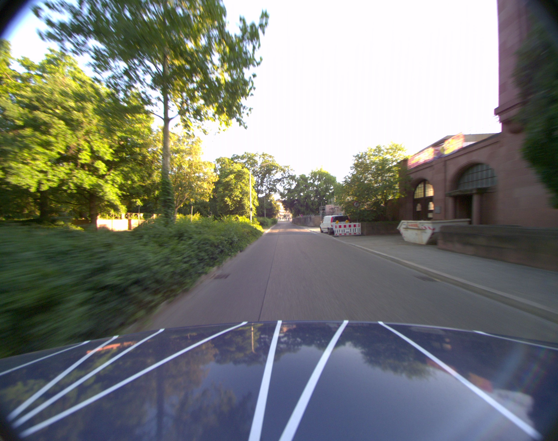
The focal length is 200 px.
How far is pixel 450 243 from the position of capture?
803cm

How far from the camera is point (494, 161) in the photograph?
9.30 meters

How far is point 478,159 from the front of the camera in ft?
33.1

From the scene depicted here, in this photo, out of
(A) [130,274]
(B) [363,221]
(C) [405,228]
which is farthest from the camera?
(B) [363,221]

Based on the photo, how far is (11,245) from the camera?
3774 millimetres

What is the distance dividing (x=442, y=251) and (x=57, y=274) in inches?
459

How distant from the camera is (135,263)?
159 inches

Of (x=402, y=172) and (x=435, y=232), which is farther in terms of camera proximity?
(x=402, y=172)

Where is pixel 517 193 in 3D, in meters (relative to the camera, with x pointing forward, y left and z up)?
(8.14, -9.88, 1.23)

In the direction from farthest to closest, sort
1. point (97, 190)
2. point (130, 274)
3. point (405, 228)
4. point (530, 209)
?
point (97, 190)
point (405, 228)
point (530, 209)
point (130, 274)

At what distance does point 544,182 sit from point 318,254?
7.13 metres

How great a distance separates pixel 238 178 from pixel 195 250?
34512 mm

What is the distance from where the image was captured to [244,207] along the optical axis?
34849mm

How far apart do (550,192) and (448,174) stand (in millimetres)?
7907

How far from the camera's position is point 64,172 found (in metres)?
13.5

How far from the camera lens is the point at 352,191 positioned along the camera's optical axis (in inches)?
684

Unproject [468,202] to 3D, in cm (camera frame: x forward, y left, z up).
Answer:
(1101, -1060, 115)

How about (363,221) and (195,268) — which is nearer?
(195,268)

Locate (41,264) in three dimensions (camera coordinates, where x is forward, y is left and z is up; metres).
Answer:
(3.03, 3.69, -0.65)

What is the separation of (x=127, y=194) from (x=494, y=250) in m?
25.8

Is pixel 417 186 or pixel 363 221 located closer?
pixel 417 186

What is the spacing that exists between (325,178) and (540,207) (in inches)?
2271

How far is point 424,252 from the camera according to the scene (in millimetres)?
9023
